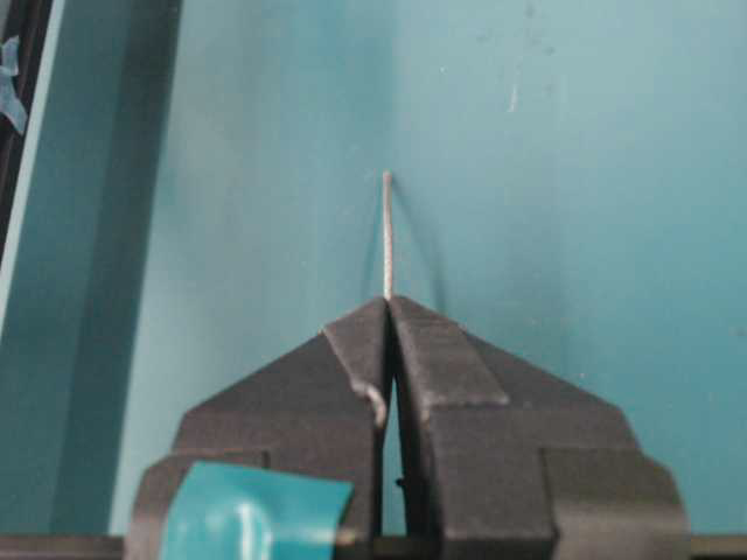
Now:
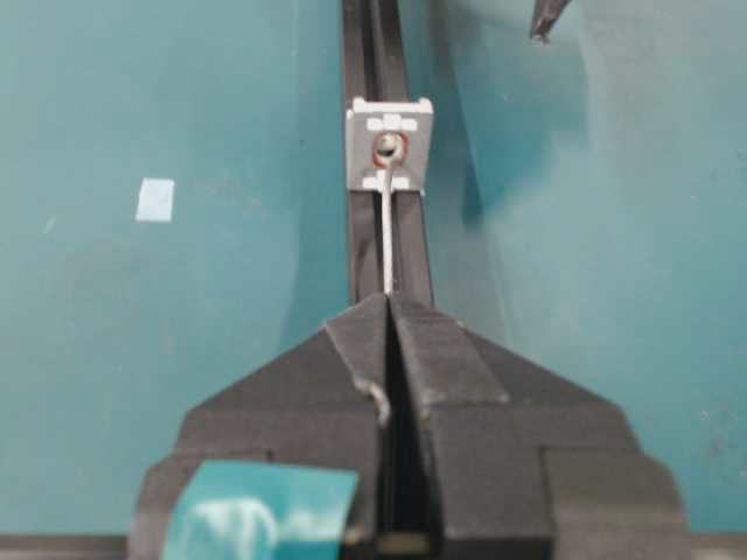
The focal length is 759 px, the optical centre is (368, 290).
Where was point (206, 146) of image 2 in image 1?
out of view
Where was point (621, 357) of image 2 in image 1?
[272, 281]
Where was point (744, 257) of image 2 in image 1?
[467, 155]
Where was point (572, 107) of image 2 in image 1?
out of view
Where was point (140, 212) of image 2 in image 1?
out of view
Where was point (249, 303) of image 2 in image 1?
out of view
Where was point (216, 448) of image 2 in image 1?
on the gripper
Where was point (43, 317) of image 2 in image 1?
out of view
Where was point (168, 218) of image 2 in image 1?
out of view
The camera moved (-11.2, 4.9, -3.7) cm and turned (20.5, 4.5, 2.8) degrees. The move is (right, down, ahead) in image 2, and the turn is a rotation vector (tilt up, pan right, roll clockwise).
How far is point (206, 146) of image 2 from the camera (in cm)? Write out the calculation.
In image 1: out of view, so can't triangulate
Depth by eye ~ 25.8 cm
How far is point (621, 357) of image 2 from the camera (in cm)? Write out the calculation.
In image 1: (272, 281)
Lens distortion: small
Without the rotation = (272, 281) rotated by (-20.5, -4.5, -2.8) degrees = (209, 572)
Shift in x = 209 - 621 = -412 px
Pixels from centre = 209 - 368 = -159 px
Depth = (focal length * move right - pixels from centre * move ahead) / shift = (759 * (-11.2) - (-159) * (-3.7)) / (-412) = (-8500.8 - 588.3) / (-412) = -9089.1 / (-412) = 22.1 cm
